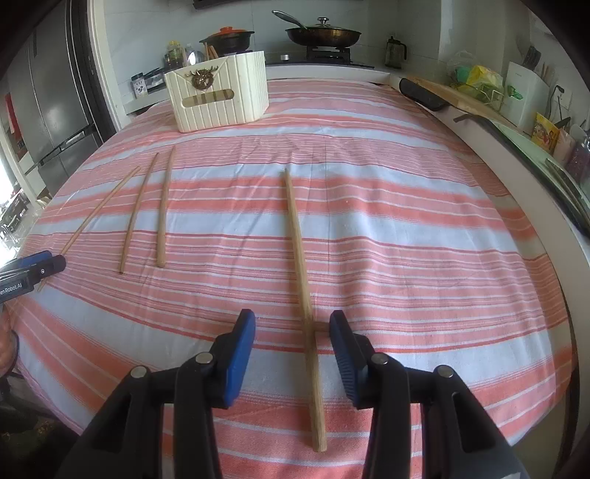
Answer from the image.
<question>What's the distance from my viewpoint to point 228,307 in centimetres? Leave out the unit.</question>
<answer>13.4</answer>
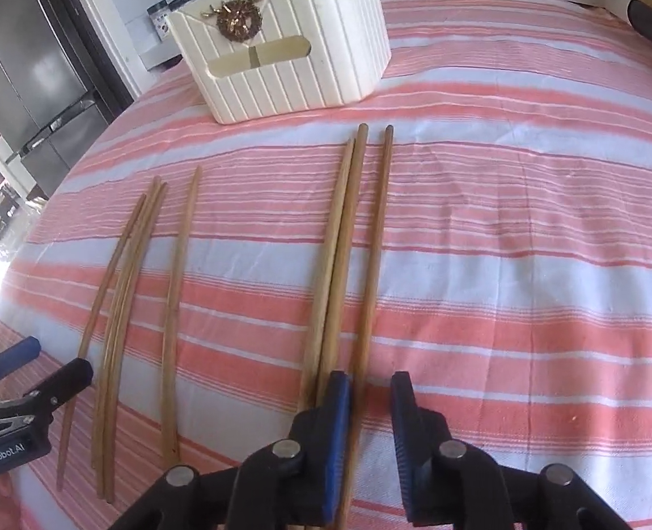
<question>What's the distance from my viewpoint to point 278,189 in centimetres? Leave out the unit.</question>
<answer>20.7</answer>
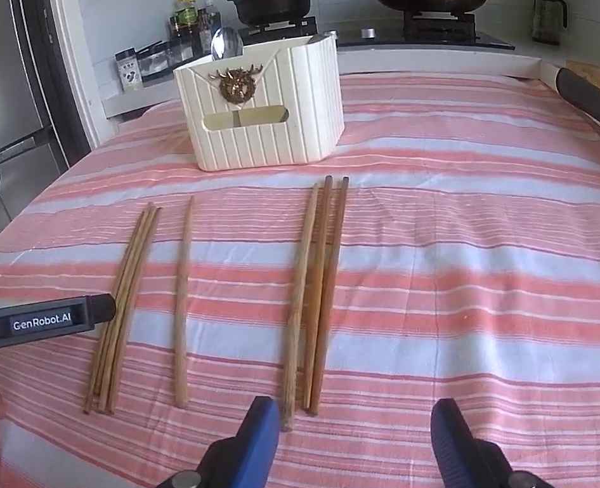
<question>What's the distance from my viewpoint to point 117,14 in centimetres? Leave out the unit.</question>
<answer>88.3</answer>
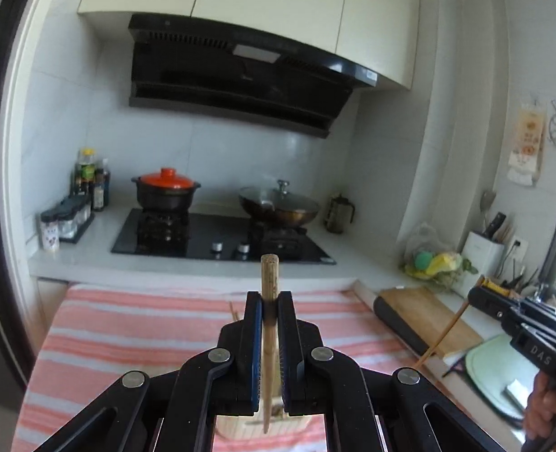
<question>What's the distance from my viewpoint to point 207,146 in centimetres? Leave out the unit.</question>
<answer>114.8</answer>
